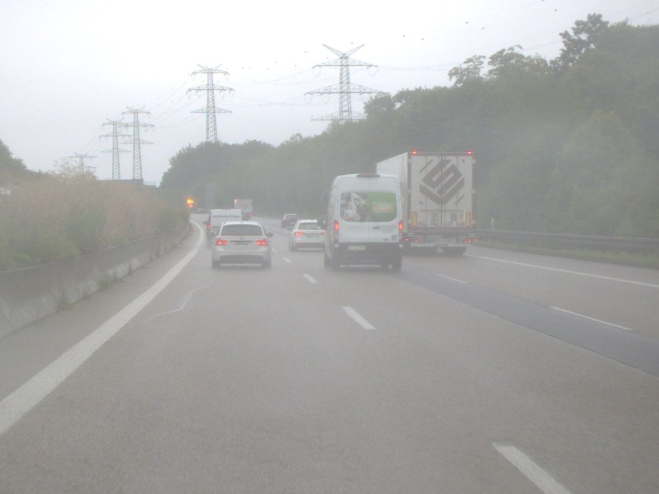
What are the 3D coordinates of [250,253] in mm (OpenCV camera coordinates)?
(-2252, 185, 50303)

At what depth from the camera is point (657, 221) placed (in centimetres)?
6937

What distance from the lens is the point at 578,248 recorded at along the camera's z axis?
65.9 m

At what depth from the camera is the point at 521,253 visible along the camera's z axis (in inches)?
2611

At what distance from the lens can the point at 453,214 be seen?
6641 cm

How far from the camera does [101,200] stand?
132 ft

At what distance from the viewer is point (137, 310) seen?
2795 cm

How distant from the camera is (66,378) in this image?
54.1 feet

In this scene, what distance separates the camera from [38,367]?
689 inches

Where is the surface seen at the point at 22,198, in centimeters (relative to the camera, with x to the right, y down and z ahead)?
(-561, -87, 3208)

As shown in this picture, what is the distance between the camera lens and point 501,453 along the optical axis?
37.6ft
